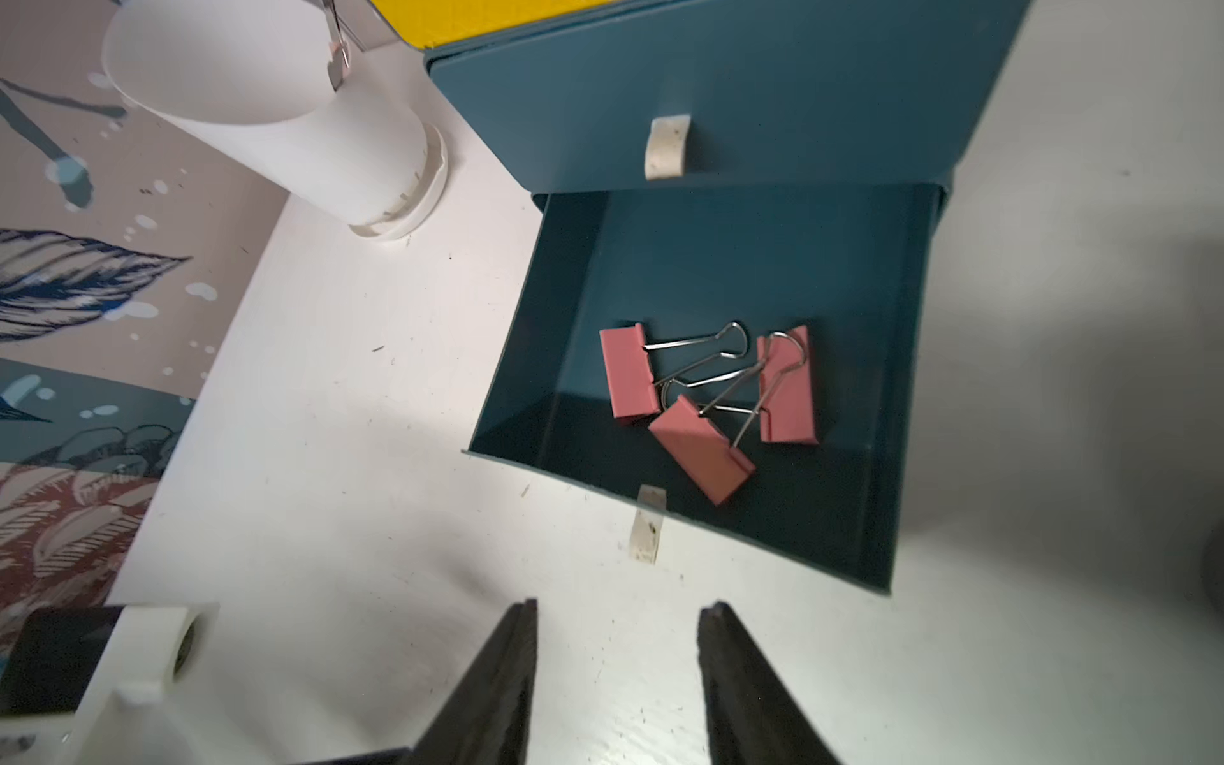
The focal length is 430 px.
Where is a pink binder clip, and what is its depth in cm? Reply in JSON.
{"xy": [626, 349], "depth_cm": 25.0}
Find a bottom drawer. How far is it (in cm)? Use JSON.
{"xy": [682, 261], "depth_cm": 26.6}
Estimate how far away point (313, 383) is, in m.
0.381
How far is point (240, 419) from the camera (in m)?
0.408
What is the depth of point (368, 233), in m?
0.380
